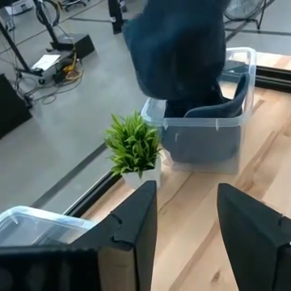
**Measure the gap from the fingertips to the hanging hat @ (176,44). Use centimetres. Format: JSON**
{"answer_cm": 31.0}

